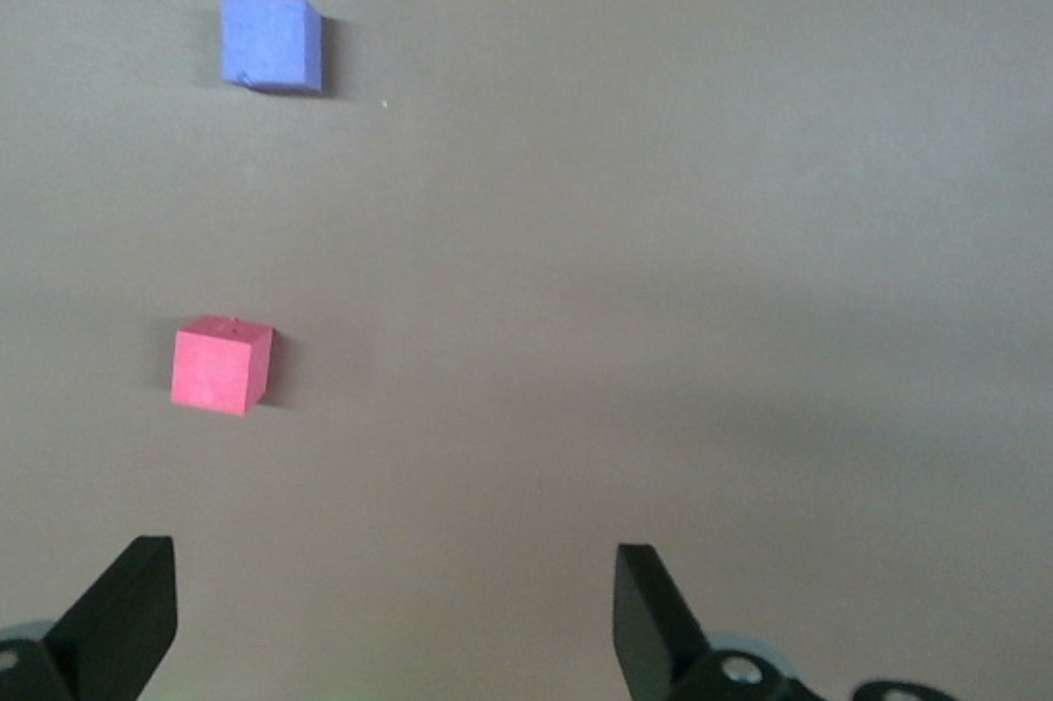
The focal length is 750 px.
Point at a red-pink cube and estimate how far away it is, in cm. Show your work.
Position in the image: (224, 368)
Endpoints: (214, 410), (227, 318)
Size in the image = sqrt((227 - 214)^2 + (410 - 318)^2) = 93 px
Physical size: about 7.6 cm
Depth = focal length * physical size / size in the image = 750 * 7.6 / 93 = 61.3 cm
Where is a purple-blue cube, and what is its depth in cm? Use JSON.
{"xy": [272, 41], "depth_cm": 53.2}
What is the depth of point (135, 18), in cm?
59.0
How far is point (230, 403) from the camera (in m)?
0.584
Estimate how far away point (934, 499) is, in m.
0.628
